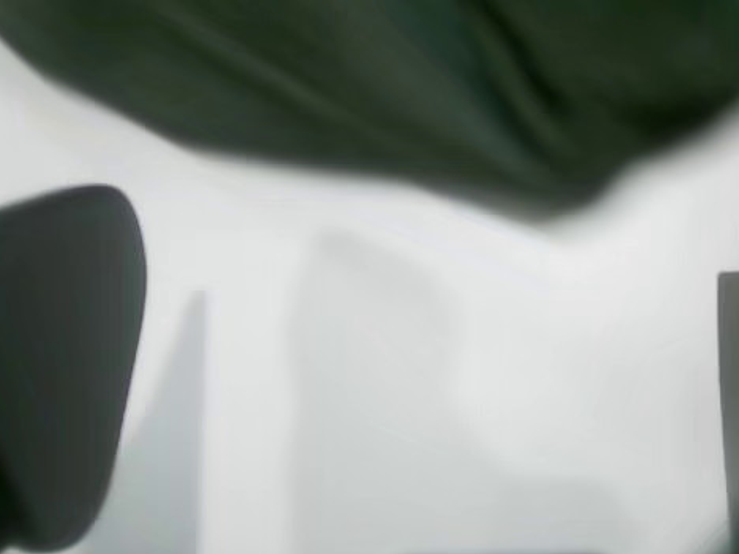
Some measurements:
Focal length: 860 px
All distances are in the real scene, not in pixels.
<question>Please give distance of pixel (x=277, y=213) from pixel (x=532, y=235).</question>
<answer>Approx. 4.6 cm</answer>
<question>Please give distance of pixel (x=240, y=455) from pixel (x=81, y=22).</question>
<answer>Approx. 8.2 cm</answer>
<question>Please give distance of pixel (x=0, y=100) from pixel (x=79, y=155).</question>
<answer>Approx. 1.9 cm</answer>
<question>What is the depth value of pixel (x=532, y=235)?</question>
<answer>Approx. 14.7 cm</answer>
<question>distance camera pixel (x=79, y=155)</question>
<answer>Approx. 16.6 cm</answer>
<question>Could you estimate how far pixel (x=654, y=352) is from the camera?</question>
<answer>Approx. 14.0 cm</answer>
